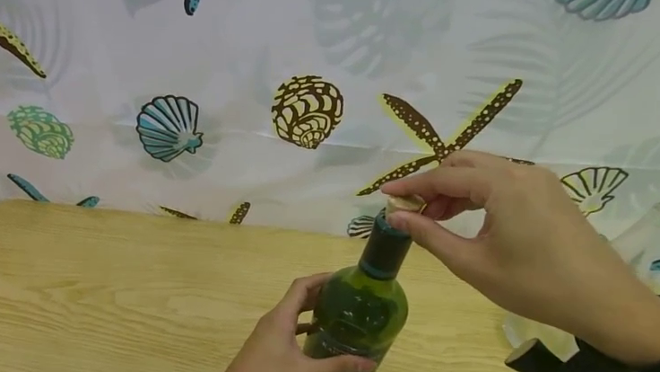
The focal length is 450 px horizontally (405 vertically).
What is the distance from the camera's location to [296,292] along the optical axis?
15.00 inches

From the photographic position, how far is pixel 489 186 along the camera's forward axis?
0.798ft

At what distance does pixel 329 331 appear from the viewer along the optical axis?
369 mm

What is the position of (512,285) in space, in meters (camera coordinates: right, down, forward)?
(0.087, 0.054, 0.233)

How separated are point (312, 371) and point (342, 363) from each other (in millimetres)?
26

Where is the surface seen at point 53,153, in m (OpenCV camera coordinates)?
(-0.385, -0.052, 0.582)

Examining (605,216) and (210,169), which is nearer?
(210,169)

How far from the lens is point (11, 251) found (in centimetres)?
56.0

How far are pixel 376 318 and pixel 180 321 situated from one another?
28.0cm

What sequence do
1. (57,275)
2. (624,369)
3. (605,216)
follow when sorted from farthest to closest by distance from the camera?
(605,216)
(57,275)
(624,369)

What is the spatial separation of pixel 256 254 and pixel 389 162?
0.23m

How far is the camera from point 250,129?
1.825 feet

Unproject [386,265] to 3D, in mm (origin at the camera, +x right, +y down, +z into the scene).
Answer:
(39, 63, 327)

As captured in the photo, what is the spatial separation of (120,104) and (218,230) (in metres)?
0.25

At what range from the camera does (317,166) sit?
0.60 m

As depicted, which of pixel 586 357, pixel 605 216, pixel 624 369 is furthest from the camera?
pixel 605 216

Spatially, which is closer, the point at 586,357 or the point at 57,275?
the point at 586,357

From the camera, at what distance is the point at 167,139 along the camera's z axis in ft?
1.84

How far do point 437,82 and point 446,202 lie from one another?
0.26m

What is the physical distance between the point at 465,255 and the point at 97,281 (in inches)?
19.41

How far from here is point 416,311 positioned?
0.61 metres

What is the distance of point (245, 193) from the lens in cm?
63.7

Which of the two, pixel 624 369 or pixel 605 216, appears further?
pixel 605 216
